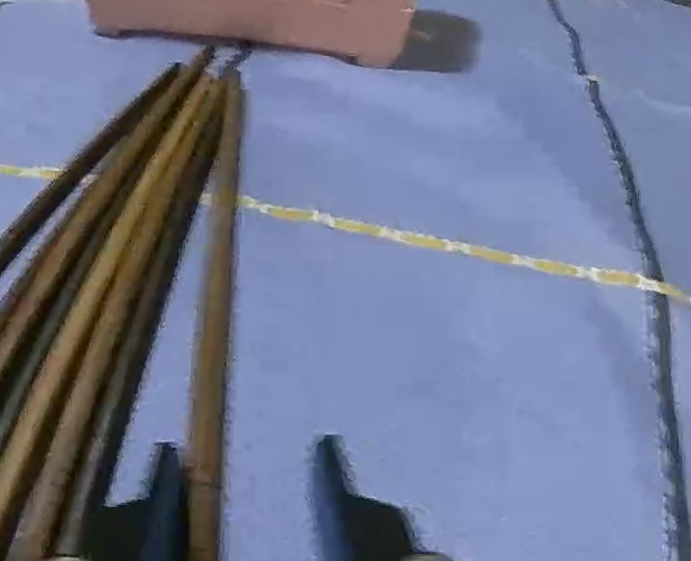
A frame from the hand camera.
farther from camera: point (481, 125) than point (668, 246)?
yes
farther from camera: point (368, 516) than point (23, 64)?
no
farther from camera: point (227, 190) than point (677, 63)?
no
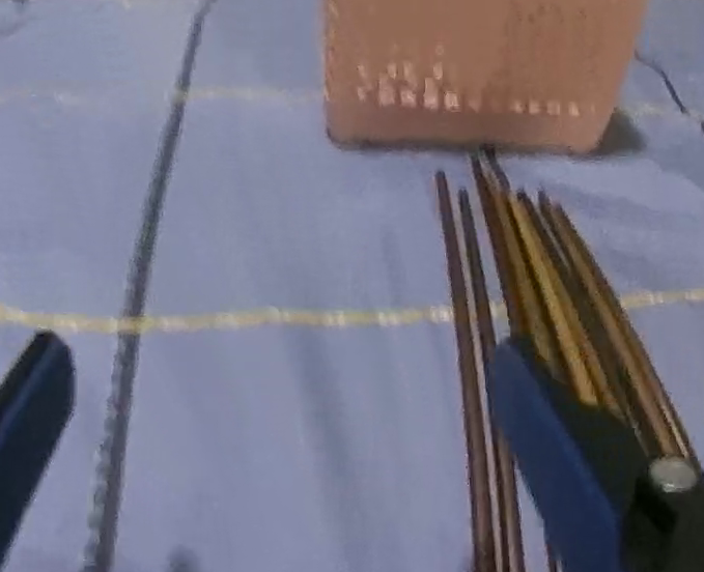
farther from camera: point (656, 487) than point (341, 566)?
no
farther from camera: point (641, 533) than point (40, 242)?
no
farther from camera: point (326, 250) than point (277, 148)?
no
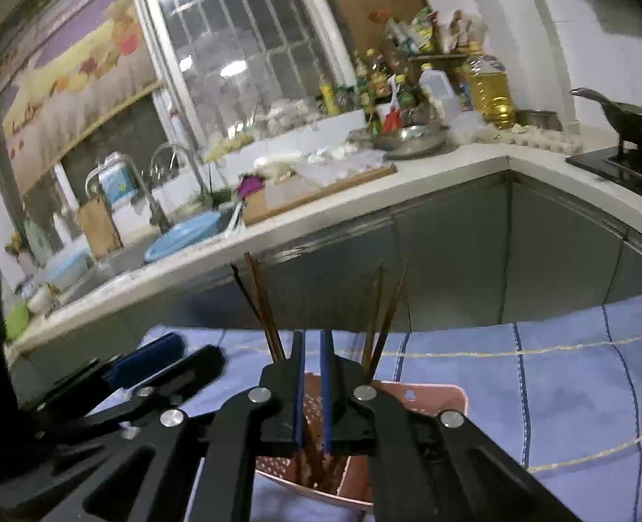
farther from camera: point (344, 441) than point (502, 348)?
no
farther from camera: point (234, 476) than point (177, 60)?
no
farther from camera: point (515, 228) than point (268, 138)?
no
